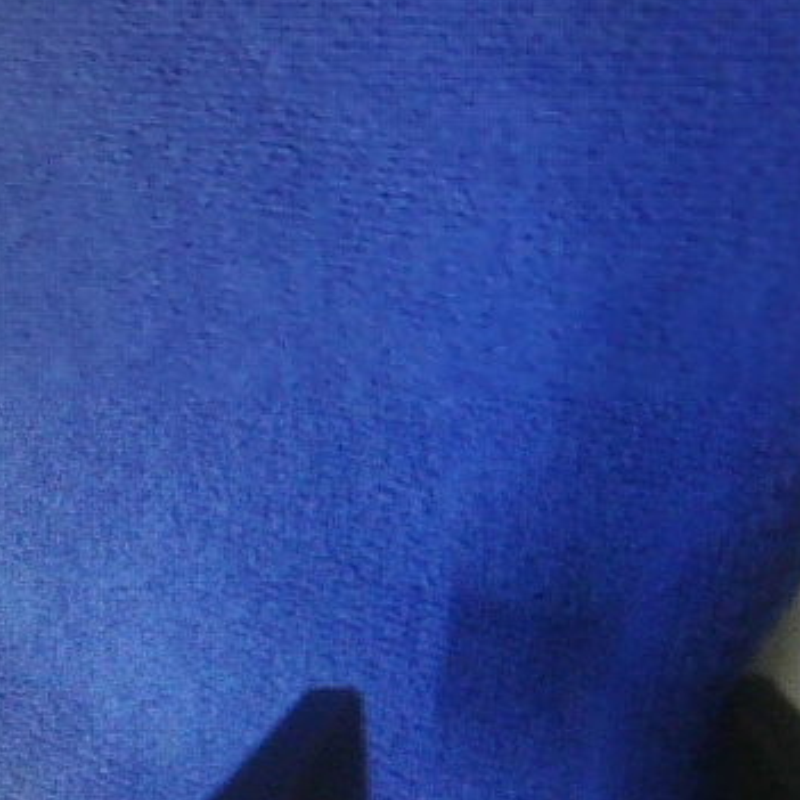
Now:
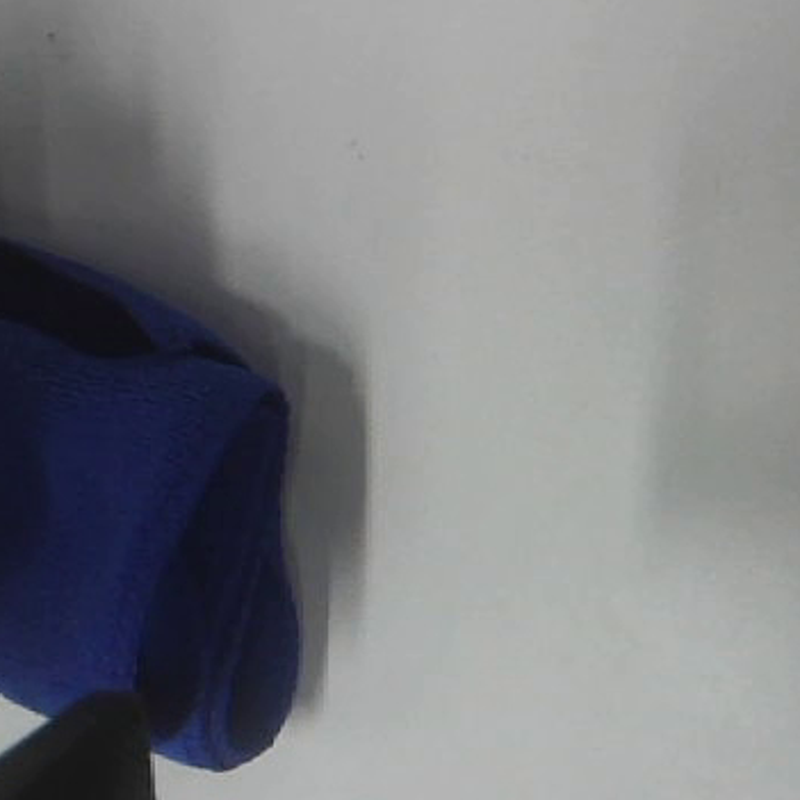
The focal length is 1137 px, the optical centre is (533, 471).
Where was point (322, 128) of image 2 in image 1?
out of view
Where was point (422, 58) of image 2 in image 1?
out of view
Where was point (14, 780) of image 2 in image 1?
on the gripper
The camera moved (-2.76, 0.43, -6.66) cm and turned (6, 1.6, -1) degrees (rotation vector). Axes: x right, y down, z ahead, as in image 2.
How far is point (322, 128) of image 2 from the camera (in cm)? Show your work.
Same point in image 1: out of view, so can't triangulate
Depth by eye ≈ 19.5 cm
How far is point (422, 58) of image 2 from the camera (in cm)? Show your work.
Same point in image 1: out of view, so can't triangulate
Depth by eye ≈ 18.4 cm
